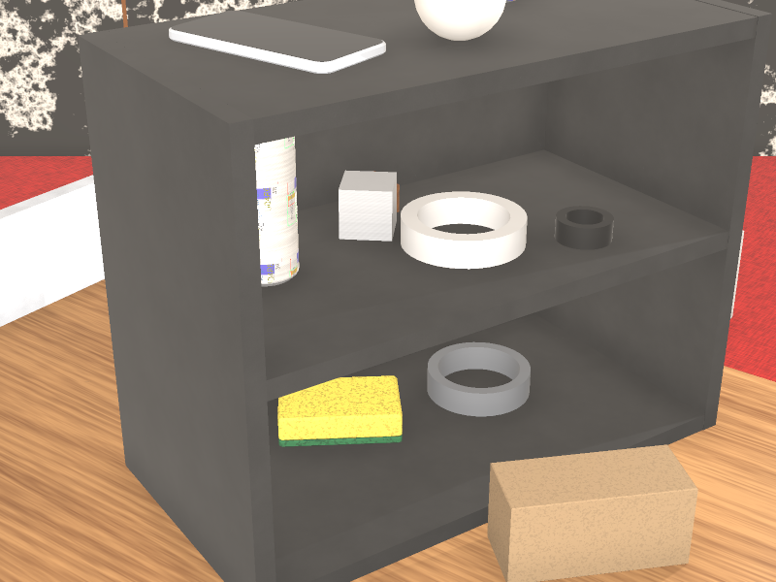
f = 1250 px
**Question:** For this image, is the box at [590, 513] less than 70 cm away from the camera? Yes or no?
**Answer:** no

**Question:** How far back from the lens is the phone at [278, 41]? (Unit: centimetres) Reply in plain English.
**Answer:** The camera is 87.6 cm from the phone at [278, 41].

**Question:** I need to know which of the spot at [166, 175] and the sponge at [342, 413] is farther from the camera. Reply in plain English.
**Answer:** Farther: the sponge at [342, 413]

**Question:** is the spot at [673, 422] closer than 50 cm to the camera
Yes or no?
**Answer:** no

